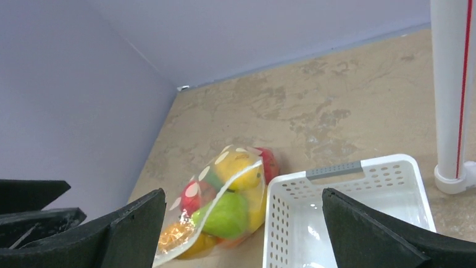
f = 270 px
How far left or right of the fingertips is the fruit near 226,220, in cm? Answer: From here, 3.0 cm to the left.
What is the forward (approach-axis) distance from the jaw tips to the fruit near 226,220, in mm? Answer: The fruit near 226,220 is 123 mm ahead.
